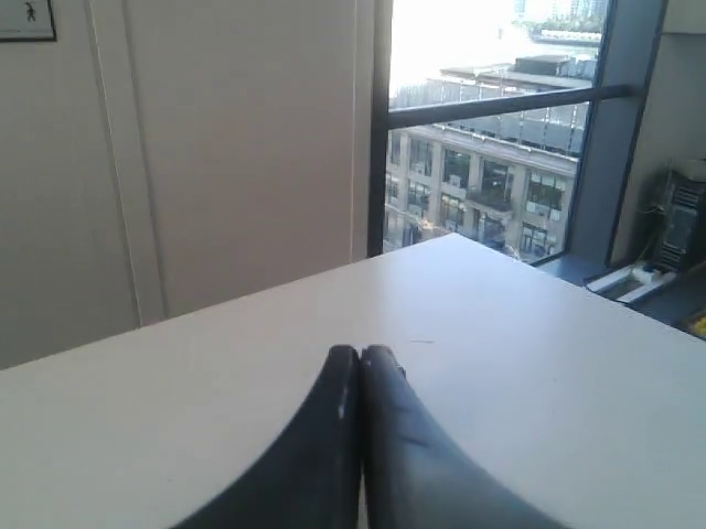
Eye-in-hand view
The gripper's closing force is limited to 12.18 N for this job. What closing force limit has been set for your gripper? The closing force limit is 12.18 N.
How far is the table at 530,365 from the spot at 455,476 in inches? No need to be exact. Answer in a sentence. As the crow flies, the table at 530,365 to the spot at 455,476 is 27 inches.
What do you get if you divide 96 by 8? 12
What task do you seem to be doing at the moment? The gripper is held over a nearly empty table, but it's not clear what the task is.
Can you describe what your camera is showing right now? Two dark gripper fingers extend over a mostly bare white tabletop, with pale wall panels behind it and a window looking out on a city building.
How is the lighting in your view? Daylight from the window, overexposed outside, dim indoors
